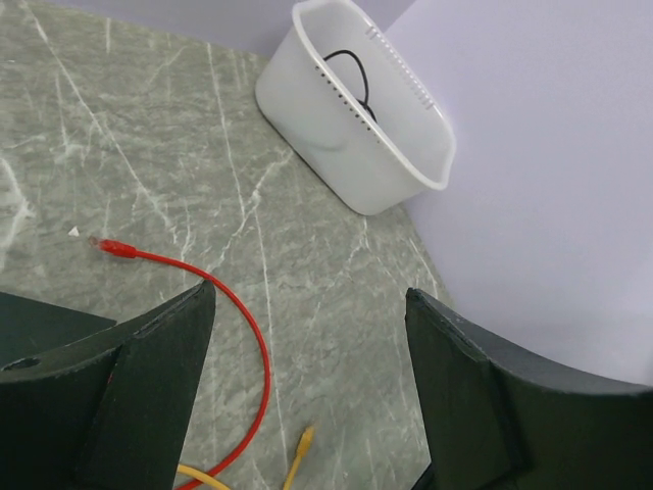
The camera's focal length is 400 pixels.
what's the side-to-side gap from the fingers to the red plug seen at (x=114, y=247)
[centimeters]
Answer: 20 left
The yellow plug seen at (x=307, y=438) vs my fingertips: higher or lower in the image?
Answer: lower
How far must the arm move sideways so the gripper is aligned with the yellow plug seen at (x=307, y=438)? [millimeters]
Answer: 13 left
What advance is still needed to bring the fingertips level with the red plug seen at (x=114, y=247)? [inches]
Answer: 6
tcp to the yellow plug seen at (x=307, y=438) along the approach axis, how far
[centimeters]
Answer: 3
